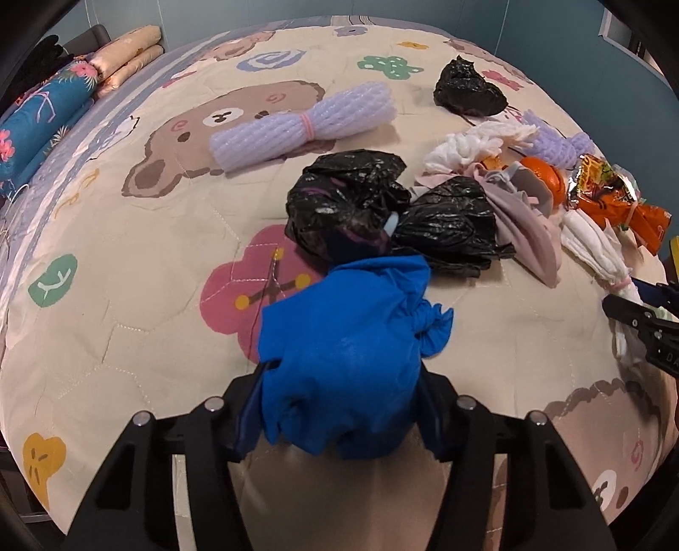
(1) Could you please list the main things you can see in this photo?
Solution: I can see a knotted bundle in a gripper, crumpled plastic bags, rolled foam netting, shiny wrappers and a quilt with cartoon prints.
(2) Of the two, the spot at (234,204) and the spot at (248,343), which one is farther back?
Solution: spot at (234,204)
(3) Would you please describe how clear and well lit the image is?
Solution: The image is reasonably clear and lit well enough to make out the objects, with darkened corners.
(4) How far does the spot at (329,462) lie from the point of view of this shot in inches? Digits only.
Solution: 3.6
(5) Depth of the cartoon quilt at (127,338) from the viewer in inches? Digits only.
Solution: 4.5
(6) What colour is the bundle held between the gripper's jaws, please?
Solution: The bundle held between the jaws is bright blue.
